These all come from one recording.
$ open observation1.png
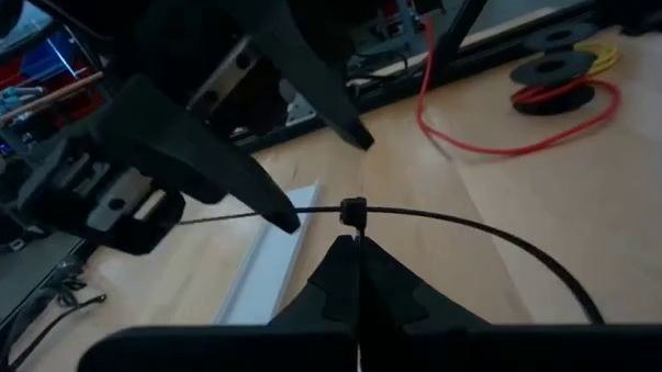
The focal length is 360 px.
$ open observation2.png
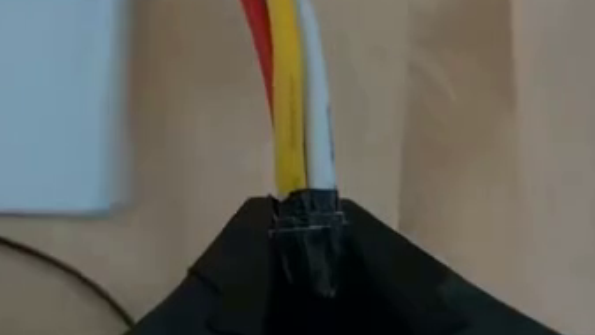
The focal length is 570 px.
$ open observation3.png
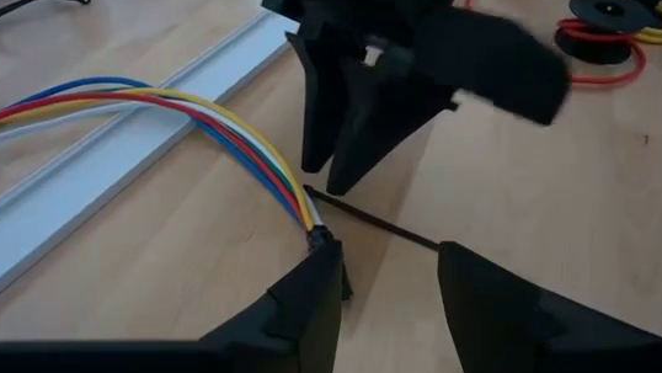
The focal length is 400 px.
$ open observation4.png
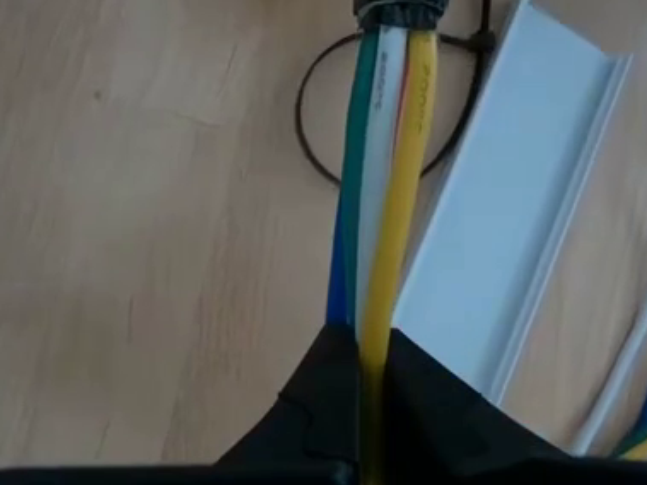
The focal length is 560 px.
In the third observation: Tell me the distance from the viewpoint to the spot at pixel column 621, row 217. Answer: About 0.8 ft.
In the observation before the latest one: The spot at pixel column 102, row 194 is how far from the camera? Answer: About 0.8 ft.
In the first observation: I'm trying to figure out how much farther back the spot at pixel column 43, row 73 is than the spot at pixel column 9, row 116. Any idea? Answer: About 3.8 ft.
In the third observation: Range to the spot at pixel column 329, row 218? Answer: About 0.8 ft.
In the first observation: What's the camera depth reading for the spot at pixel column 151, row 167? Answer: About 0.4 ft.
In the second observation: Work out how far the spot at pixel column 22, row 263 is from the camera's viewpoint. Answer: About 0.4 ft.
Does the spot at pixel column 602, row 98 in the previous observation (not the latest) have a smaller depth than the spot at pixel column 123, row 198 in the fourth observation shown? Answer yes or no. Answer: No.
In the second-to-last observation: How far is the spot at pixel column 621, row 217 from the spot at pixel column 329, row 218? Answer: About 0.6 ft.
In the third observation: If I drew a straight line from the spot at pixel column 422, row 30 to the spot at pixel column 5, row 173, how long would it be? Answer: About 0.9 ft.
